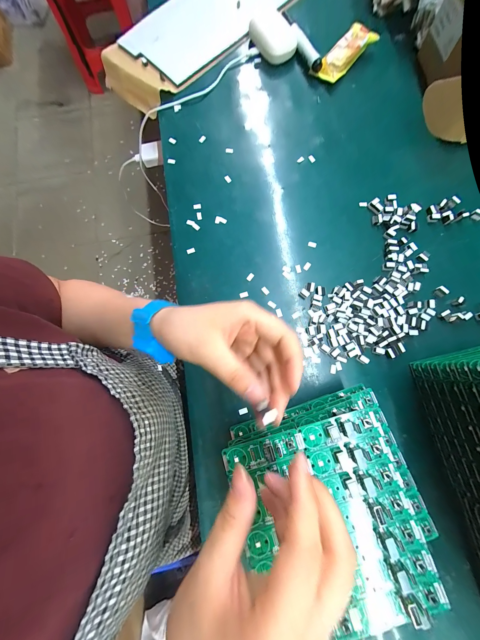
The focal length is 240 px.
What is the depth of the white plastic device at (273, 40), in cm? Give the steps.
Edge pixels: (257, 13), (289, 60)
Physical size ≈ 9.9 cm
Apparent size = sqrt((289 - 257)^2 + (60 - 13)^2) = 57 px
Depth = focal length * physical size / apparent size = 240 * 9.9 / 57 = 41.7 cm
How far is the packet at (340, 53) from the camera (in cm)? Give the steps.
Edge pixels: (368, 28), (320, 80)
Physical size ≈ 11.9 cm
Apparent size = sqrt((368 - 320)^2 + (80 - 28)^2) = 71 px
Depth = focal length * physical size / apparent size = 240 * 11.9 / 71 = 40.2 cm
